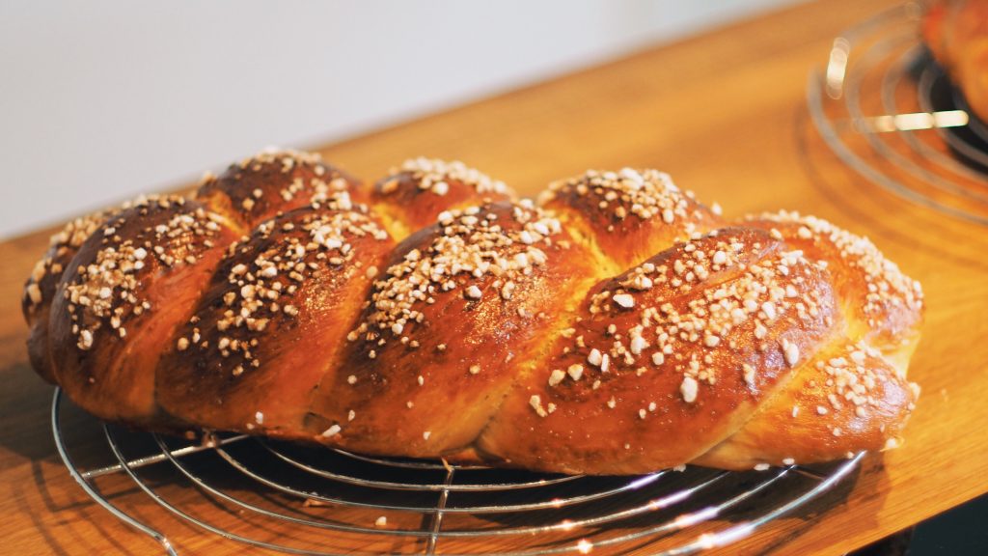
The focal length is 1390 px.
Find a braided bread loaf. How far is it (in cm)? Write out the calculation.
Pixel: (480, 318)
Edges: (31, 296), (916, 339)
Size in pixels = sqrt((916 - 31)^2 + (339 - 296)^2) = 886 px
True size: about 32.0 cm
Distance = focal length * true size / size in pixels = 1390 * 32.0 / 886 = 50.2 cm
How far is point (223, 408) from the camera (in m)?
0.504
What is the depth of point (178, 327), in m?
0.513
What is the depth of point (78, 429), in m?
0.561
